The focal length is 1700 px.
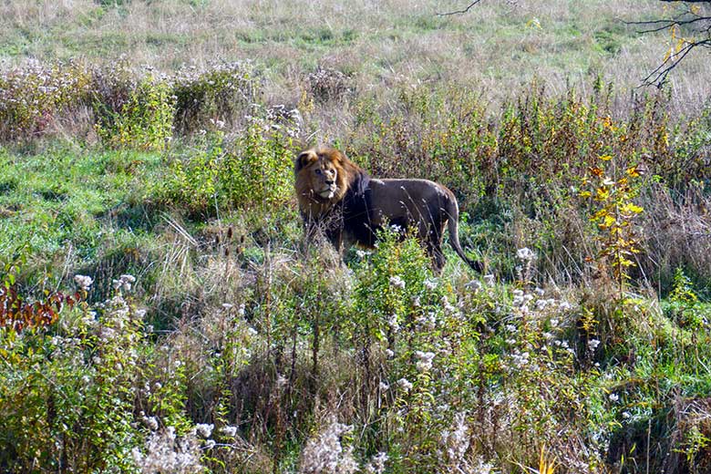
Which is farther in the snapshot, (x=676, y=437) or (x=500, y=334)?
(x=500, y=334)

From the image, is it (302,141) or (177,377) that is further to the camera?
(302,141)

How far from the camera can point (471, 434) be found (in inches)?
395

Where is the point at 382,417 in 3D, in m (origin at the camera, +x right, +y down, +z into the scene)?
(0.17, 1.15, 10.88)

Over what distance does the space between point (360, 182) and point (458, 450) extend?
24.1ft

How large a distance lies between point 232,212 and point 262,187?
42 cm

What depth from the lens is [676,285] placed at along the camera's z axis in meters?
14.3

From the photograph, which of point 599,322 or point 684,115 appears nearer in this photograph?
point 599,322

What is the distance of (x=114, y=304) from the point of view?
9.97 m

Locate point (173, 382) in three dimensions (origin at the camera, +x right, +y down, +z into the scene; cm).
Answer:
(-117, 94, 1094)

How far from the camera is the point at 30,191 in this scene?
63.0ft

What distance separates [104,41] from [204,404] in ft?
86.7

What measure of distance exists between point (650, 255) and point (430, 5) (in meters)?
31.3

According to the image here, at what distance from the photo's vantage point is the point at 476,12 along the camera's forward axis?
4512cm

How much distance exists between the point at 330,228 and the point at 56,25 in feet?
84.7

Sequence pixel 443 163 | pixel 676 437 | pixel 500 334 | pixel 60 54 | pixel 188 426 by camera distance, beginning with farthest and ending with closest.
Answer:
1. pixel 60 54
2. pixel 443 163
3. pixel 500 334
4. pixel 676 437
5. pixel 188 426

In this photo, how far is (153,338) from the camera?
14148 mm

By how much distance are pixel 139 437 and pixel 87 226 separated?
814cm

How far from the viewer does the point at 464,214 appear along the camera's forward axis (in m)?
18.4

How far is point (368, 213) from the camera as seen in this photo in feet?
53.4

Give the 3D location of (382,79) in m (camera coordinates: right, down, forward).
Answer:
(0.49, -2.89, 31.23)

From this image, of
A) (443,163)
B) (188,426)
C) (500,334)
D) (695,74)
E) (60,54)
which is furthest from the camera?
(60,54)

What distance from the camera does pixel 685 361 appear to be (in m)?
13.1
